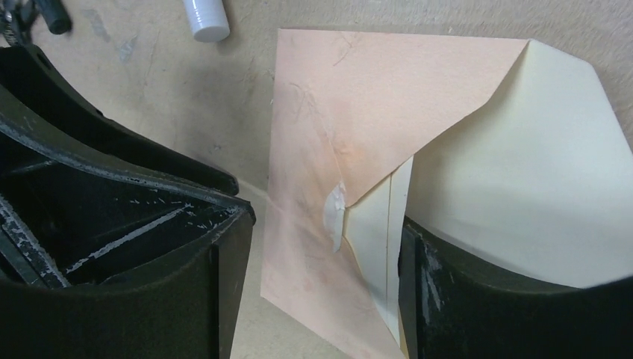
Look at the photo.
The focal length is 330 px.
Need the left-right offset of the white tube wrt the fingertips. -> Left: 5.6 centimeters
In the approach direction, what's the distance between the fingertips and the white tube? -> 9.6 centimeters
